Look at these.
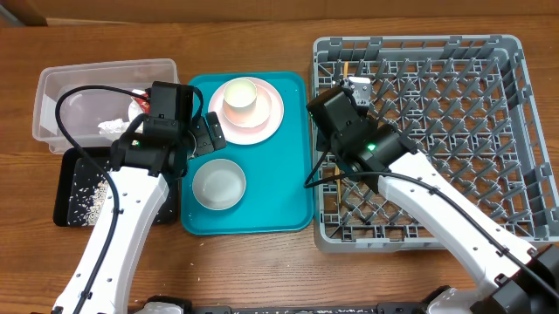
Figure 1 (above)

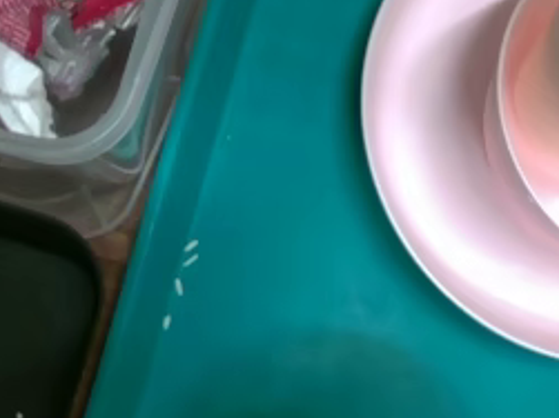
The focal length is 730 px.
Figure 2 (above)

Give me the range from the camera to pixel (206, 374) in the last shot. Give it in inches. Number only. 10.4
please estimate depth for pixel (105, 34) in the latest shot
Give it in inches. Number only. 8.8
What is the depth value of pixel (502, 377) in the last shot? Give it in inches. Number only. 10.6
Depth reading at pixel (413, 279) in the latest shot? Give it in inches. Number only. 10.7
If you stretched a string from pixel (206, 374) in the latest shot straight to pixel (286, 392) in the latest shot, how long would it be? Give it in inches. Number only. 1.2
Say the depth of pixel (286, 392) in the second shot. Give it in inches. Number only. 10.4
